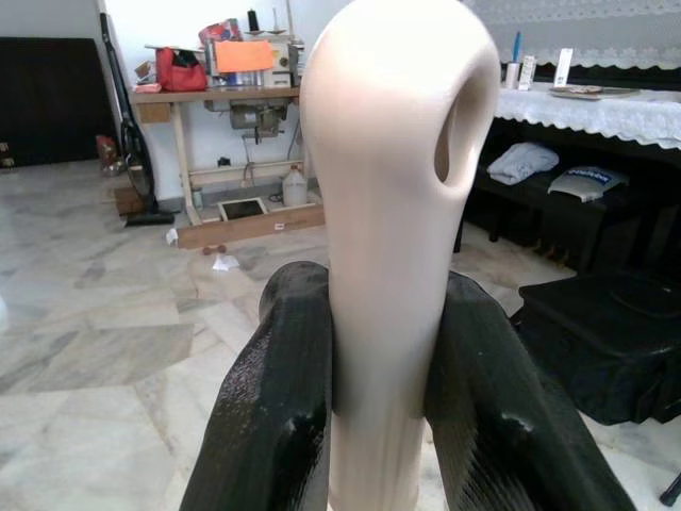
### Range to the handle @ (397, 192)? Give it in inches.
2.4 inches

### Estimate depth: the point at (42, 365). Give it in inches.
52.4 inches

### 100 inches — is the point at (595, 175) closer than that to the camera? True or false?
true

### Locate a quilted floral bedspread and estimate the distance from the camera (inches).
not in the image

